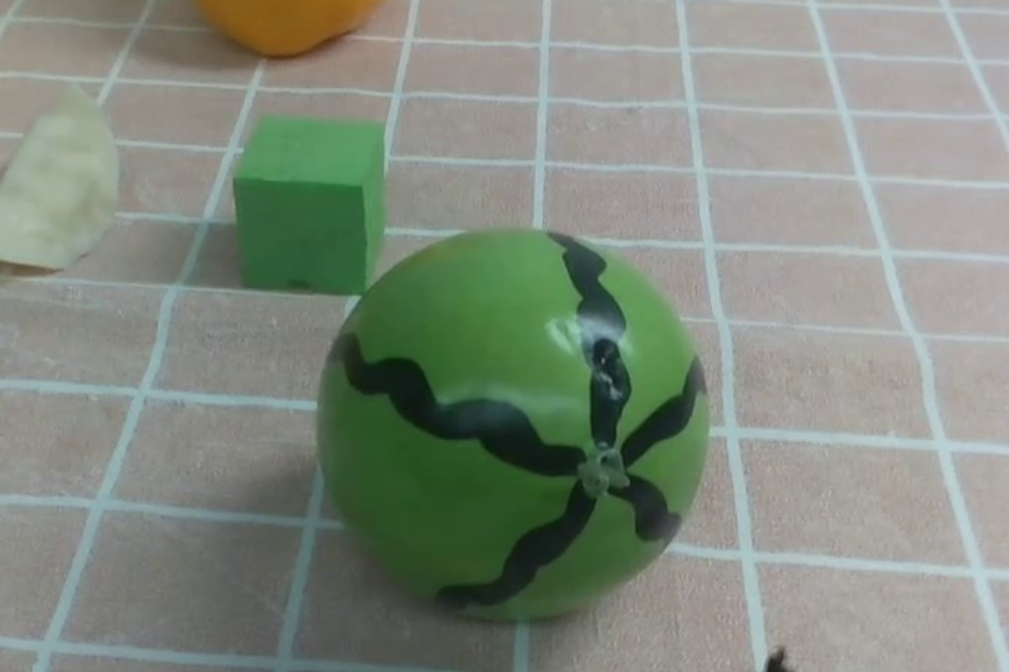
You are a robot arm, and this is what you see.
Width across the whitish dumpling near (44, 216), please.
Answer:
roughly 3.3 centimetres
